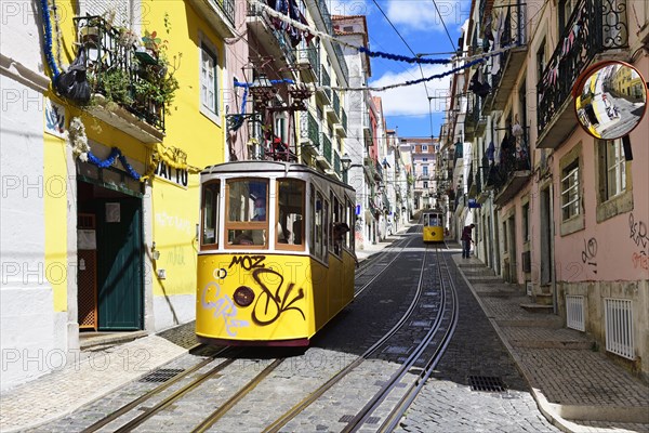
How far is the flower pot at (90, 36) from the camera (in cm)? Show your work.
Edge pixels: (81, 34), (99, 34)
True size ≈ 25.8 cm
Size in pixels = 99 - 81 = 18 px
Focal length ≈ 620 px
Distance from the camera = focal length × true size / size in pixels = 620 × 25.8 / 18 = 888.7 cm
